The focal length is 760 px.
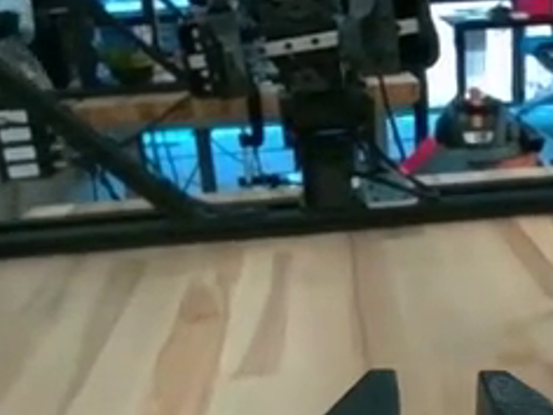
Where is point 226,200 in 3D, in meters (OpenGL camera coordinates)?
(-0.051, 0.006, -0.850)

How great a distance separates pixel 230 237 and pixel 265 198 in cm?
7.7

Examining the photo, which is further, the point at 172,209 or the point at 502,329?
the point at 172,209

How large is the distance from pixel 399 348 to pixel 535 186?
0.358m

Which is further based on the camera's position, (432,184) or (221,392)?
(432,184)

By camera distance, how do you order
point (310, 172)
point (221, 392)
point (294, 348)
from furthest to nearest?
point (310, 172) → point (294, 348) → point (221, 392)

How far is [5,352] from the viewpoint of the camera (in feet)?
1.867

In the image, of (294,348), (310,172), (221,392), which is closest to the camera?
(221,392)

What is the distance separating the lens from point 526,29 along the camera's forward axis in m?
4.383

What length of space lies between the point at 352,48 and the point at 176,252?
0.293 metres

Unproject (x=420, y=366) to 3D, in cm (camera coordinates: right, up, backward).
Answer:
(9.2, -10.2, -47.4)

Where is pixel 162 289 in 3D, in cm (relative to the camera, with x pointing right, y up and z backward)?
(-9.3, -7.0, -65.4)

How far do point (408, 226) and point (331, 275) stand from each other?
14.0 cm

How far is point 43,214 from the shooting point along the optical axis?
0.885 m

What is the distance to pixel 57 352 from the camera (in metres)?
0.559

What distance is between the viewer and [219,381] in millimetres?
490

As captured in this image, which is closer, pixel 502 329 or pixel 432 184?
pixel 502 329

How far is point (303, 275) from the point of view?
0.654 m

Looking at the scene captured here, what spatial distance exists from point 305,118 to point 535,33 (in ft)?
13.431

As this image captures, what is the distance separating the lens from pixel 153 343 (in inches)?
21.93

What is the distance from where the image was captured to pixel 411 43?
1.839ft

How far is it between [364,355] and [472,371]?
74mm

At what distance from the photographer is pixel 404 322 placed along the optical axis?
1.765ft
